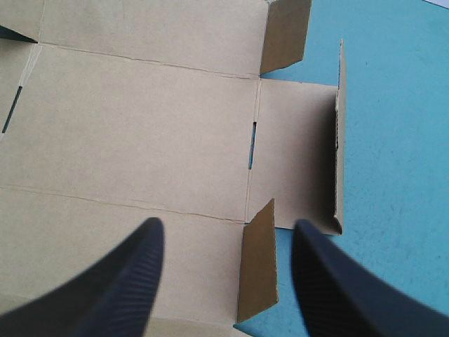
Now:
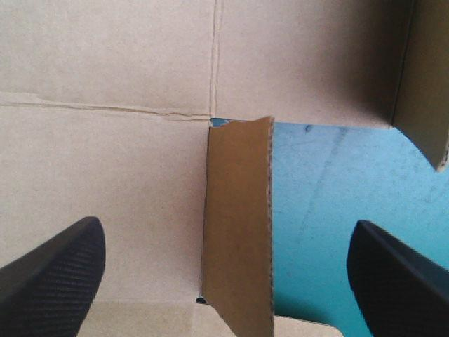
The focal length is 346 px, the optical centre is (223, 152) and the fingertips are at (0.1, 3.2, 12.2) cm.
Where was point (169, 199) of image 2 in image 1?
[221, 263]
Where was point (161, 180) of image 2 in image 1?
[218, 252]
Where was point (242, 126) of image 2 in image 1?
[260, 215]
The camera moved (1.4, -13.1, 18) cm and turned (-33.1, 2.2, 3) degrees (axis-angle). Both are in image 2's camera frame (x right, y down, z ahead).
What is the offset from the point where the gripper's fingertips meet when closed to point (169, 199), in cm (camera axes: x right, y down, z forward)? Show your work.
Same point in image 1: (221, 263)
Lens distortion: small
Without the rotation = (221, 263) rotated by (33.1, -2.2, -3) degrees = (208, 58)
Shift in y = 58 − 199 = -141 px
Pixels from centre = 58 − 152 = -94 px
Depth = (focal length × move down − pixels from centre × move ahead) ÷ shift = (346 × (-13.1) − (-94) × 18) ÷ (-141) = (-4532.6 − (-1692)) ÷ (-141) = -2840.6 ÷ (-141) = 20.1 cm
Right of the camera = (x − centre x) × depth ÷ focal length = (169 − 223) × 20.1 ÷ 346 = -3.1 cm
Down from the camera = (y − centre y) × depth ÷ focal length = (199 − 152) × 20.1 ÷ 346 = 2.7 cm
Offset = (right, down, depth) − fingertips = (-3.1, 2.7, 20.1) − (0.1, 3.2, 12.2) = (-3.2, -0.5, 7.9) cm
Between the fingers? no
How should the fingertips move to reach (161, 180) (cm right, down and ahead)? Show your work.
Same point in image 1: (218, 252)
Lens distortion: small
Without the rotation = (218, 252) rotated by (33.1, -2.2, -3) degrees = (204, 47)
Shift in y = 47 − 180 = -133 px
Pixels from centre = 47 − 152 = -105 px
Depth = (focal length × move down − pixels from centre × move ahead) ÷ shift = (346 × (-13.1) − (-105) × 18) ÷ (-133) = (-4532.6 − (-1890)) ÷ (-133) = -2642.6 ÷ (-133) = 19.9 cm
Right of the camera = (x − centre x) × depth ÷ focal length = (161 − 223) × 19.9 ÷ 346 = -3.6 cm
Down from the camera = (y − centre y) × depth ÷ focal length = (180 − 152) × 19.9 ÷ 346 = 1.6 cm
Offset = (right, down, depth) − fingertips = (-3.6, 1.6, 19.9) − (0.1, 3.2, 12.2) = (-3.7, -1.6, 7.7) cm
Between the fingers? no
